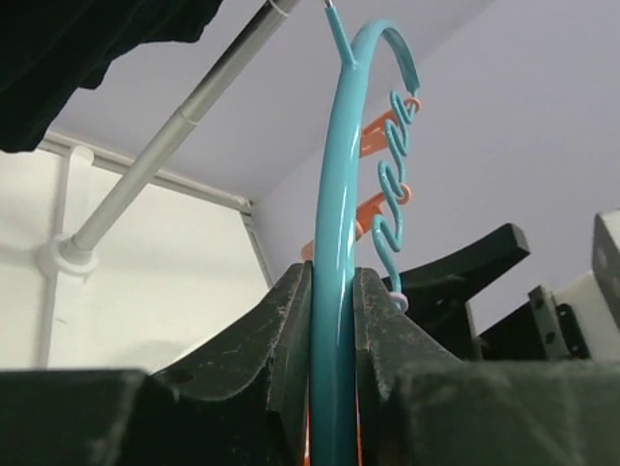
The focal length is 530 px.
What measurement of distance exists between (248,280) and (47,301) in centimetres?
35.4

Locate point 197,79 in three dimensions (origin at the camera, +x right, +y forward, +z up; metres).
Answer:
(-0.160, 0.766, 0.221)

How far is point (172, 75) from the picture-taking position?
74.5cm

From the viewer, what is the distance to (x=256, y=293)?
2.878 ft

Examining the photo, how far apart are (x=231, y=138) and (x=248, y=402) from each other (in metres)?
0.855

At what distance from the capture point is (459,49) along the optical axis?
860 mm

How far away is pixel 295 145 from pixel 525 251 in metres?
0.738

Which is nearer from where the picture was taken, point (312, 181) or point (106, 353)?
point (106, 353)

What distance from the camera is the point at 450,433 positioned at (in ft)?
0.102

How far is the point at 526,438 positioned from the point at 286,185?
3.308 ft

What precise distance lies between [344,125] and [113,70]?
24.61 inches

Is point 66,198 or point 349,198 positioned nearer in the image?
point 349,198

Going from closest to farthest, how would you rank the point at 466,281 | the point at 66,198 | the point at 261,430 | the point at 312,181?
the point at 261,430 → the point at 466,281 → the point at 66,198 → the point at 312,181

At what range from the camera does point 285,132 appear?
0.926 metres

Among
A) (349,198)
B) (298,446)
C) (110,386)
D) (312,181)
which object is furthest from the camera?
(312,181)

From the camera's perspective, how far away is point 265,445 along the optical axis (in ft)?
0.234

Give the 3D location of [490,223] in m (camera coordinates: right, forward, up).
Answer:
(0.272, 0.771, 0.014)

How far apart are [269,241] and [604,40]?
0.660m

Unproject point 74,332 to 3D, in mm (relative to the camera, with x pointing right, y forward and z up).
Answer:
(-242, 564, -102)

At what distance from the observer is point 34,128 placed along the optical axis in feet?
1.214

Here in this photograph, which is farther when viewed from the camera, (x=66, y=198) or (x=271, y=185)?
(x=271, y=185)

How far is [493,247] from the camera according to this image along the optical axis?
10.42 inches

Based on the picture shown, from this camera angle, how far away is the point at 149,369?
62.6cm
